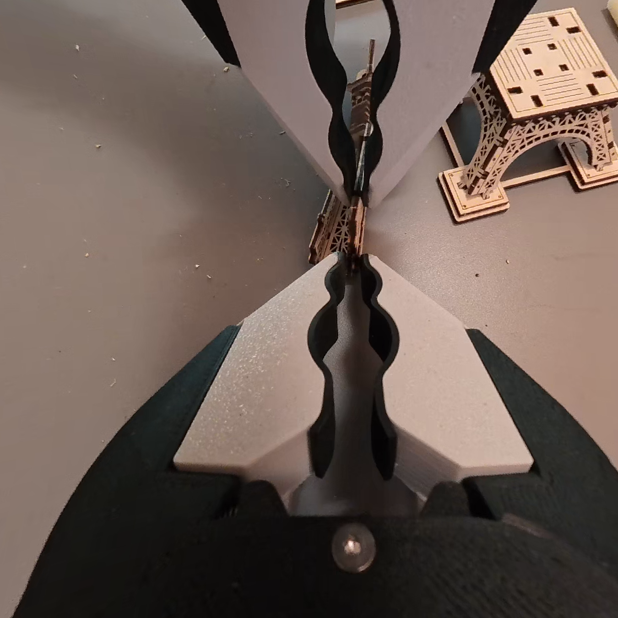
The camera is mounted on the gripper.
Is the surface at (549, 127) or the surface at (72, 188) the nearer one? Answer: The surface at (549, 127)
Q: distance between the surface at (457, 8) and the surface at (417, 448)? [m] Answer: Approx. 0.089 m
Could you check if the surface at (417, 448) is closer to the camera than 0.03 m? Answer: Nope
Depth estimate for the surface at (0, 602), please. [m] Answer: Approx. 0.143 m
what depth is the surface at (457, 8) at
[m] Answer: Approx. 0.071 m
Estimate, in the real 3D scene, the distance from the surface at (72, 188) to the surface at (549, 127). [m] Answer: Approx. 0.208 m
